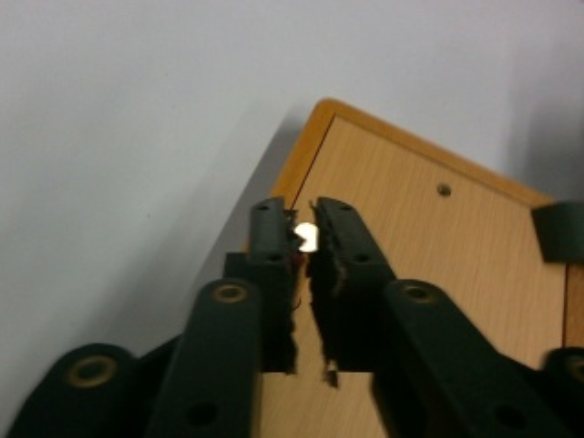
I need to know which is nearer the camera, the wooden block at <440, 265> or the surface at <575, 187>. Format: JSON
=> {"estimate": "wooden block at <440, 265>"}
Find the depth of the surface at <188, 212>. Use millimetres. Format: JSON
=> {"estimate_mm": 142}
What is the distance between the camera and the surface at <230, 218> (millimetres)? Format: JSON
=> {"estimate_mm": 147}
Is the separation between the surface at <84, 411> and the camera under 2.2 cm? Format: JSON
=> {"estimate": false}
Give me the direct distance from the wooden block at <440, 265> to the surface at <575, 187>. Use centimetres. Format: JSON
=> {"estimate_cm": 14.3}
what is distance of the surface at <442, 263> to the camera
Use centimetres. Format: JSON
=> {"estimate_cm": 14.4}
